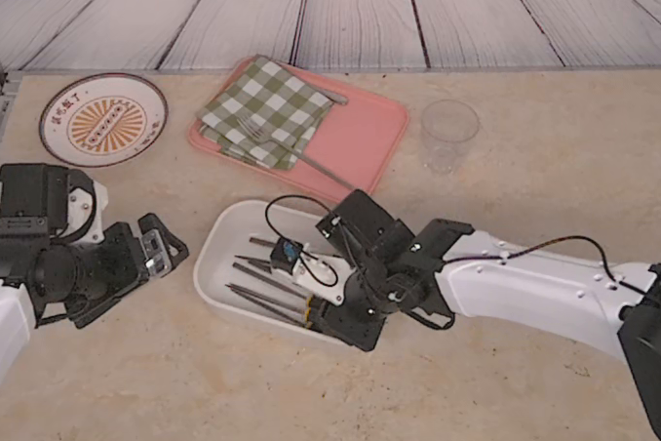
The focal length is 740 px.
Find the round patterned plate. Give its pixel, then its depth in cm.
(93, 119), 117.4 cm
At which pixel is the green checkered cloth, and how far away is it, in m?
(266, 113), 1.157 m
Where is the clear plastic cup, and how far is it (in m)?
(446, 125), 1.118 m
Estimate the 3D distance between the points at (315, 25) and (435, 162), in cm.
29.8
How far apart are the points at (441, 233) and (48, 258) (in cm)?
34.4
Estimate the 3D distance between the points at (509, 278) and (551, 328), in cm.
4.8
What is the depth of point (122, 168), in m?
1.105
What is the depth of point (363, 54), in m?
1.245
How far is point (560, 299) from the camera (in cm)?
55.0
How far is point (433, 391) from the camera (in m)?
0.889
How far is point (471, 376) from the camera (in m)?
0.902
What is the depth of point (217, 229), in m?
0.970
